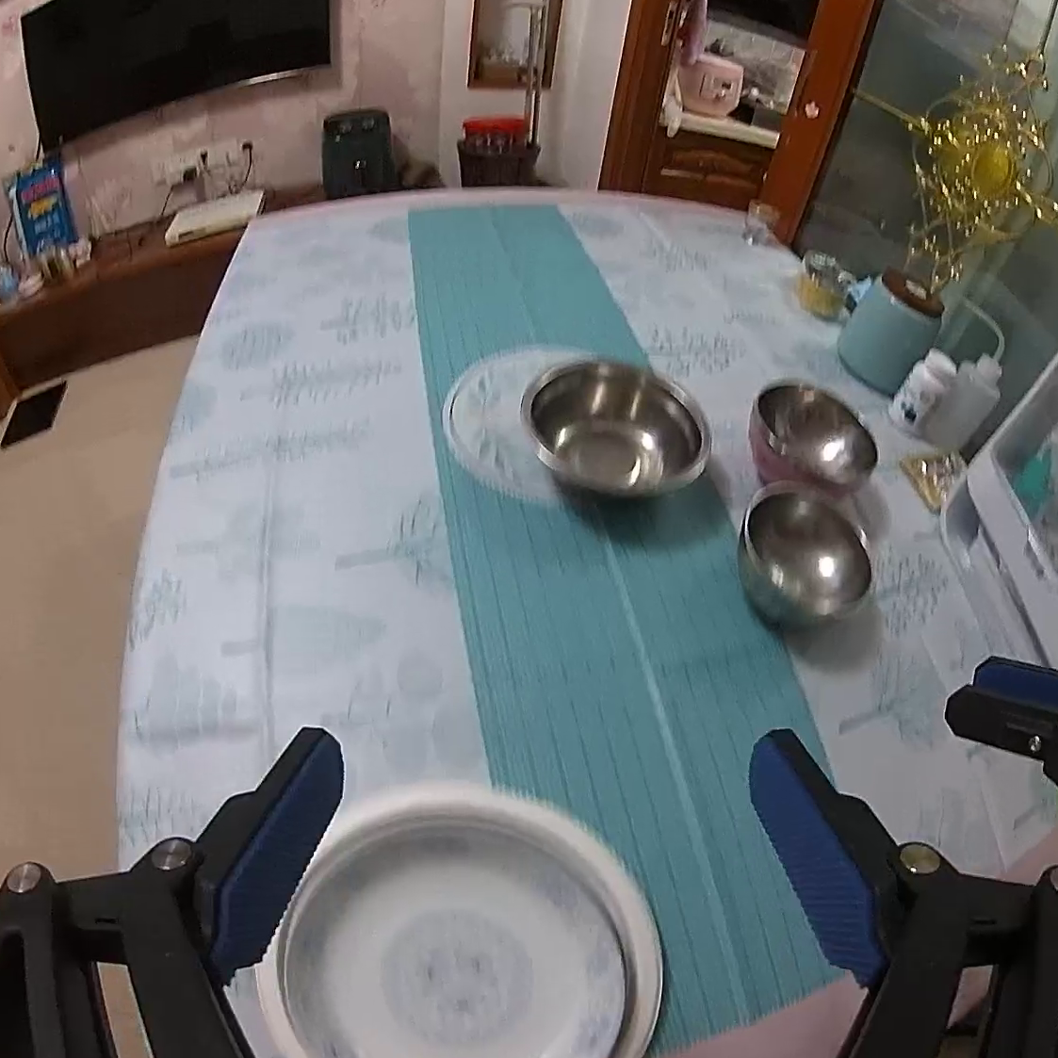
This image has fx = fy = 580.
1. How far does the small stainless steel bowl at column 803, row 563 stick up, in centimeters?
6.0 cm.
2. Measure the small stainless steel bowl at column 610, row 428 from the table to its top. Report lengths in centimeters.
4.2 cm.
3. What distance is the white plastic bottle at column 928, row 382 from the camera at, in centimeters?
51.4 cm.
